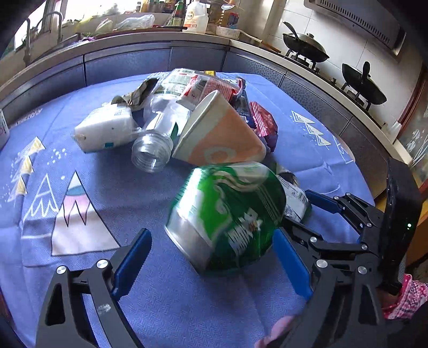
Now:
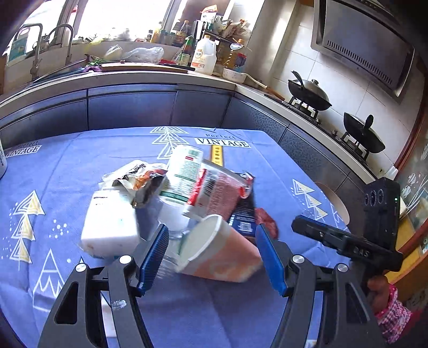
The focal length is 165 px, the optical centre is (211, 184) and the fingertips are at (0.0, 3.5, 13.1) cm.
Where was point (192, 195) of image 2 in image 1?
[184, 91]
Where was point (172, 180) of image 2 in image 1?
[166, 85]
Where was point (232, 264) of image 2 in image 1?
[230, 152]
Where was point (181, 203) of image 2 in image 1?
[174, 96]
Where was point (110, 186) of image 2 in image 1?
[108, 104]
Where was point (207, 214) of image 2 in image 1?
[200, 101]
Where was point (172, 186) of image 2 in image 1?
[166, 87]
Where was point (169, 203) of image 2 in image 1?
[163, 97]
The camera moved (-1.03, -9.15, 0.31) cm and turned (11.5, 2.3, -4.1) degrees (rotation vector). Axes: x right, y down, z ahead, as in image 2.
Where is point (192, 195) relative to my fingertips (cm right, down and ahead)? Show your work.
Same point in image 1: (184, 91)
Lens distortion: too large to triangulate
Estimated depth ≈ 18.5 cm
Right of the camera = (x - centre x) * depth / focal length = (192 - 211) * 18.5 / 165 = -2.1 cm
Down from the camera = (y - centre y) * depth / focal length = (195 - 184) * 18.5 / 165 = 1.2 cm
From the fingertips = (right, down, depth) - fingertips = (-2.1, 1.2, 18.5) - (0.0, 3.5, 13.1) = (-2.1, -2.3, 5.4) cm
Would closing now pinch that exact spot? no
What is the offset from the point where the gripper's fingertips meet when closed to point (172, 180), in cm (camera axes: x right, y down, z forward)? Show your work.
Same point in image 1: (166, 85)
Lens distortion: too large to triangulate
Estimated depth ≈ 20.1 cm
Right of the camera = (x - centre x) * depth / focal length = (172 - 211) * 20.1 / 165 = -4.8 cm
Down from the camera = (y - centre y) * depth / focal length = (180 - 184) * 20.1 / 165 = -0.5 cm
From the fingertips = (right, down, depth) - fingertips = (-4.8, -0.5, 20.1) - (0.0, 3.5, 13.1) = (-4.8, -4.0, 7.0) cm
Would closing now pinch that exact spot? no
